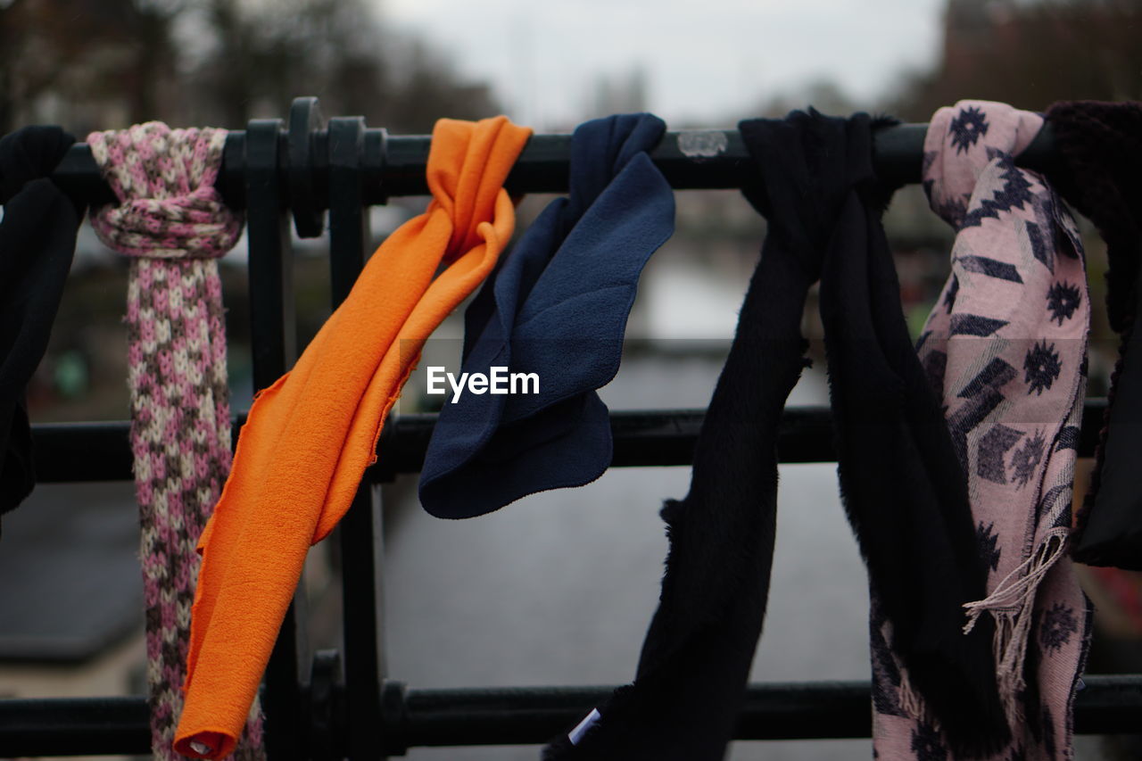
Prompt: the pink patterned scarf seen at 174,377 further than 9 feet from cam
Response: No.

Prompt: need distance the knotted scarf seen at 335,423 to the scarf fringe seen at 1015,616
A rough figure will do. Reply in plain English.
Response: Straight-line distance, the knotted scarf seen at 335,423 to the scarf fringe seen at 1015,616: 2 feet.

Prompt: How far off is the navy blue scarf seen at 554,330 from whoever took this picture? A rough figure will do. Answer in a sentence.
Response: Measured from the camera, the navy blue scarf seen at 554,330 is 4 feet away.

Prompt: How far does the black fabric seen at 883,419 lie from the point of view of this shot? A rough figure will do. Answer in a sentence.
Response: The range from the camera to the black fabric seen at 883,419 is 5 feet.

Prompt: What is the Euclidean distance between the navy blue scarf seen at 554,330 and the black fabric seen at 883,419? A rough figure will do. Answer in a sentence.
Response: The distance of the navy blue scarf seen at 554,330 from the black fabric seen at 883,419 is about 1 foot.

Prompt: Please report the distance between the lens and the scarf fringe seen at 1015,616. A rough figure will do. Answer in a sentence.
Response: The depth at the scarf fringe seen at 1015,616 is 5 feet.

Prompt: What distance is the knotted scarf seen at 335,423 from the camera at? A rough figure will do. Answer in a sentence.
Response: The knotted scarf seen at 335,423 lies at roughly 4 feet from the camera.

